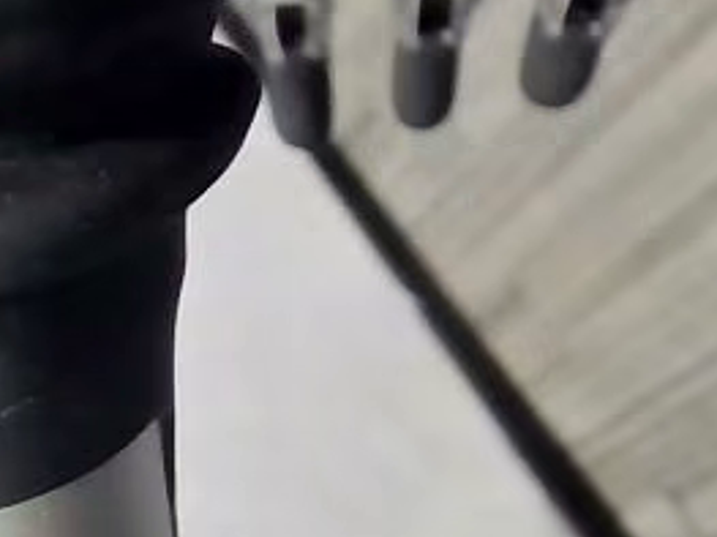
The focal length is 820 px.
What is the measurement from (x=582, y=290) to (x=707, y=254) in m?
0.10

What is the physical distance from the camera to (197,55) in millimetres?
57

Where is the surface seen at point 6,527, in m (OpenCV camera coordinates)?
(-0.026, 0.019, 0.062)

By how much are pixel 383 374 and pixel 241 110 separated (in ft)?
1.93

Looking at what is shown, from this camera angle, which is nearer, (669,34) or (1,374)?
(1,374)

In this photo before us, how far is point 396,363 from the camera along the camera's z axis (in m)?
0.66

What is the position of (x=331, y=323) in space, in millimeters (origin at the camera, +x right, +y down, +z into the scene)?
(-22, 42, 641)

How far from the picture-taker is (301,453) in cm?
56.4

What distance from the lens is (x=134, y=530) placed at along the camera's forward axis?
0.07m

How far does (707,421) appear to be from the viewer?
2.001 feet

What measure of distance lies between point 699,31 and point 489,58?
0.550 ft

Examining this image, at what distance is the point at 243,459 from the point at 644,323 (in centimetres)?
31.6

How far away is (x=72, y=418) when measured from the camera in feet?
0.20

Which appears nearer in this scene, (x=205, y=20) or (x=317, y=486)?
(x=205, y=20)

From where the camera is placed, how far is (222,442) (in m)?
0.54

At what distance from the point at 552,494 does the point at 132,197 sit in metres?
0.67

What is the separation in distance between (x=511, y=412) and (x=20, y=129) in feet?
2.22

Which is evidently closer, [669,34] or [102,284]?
[102,284]

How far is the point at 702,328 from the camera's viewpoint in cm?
59.7

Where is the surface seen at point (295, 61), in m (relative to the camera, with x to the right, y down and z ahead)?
(-0.011, -0.038, 0.146)

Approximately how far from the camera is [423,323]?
2.296ft
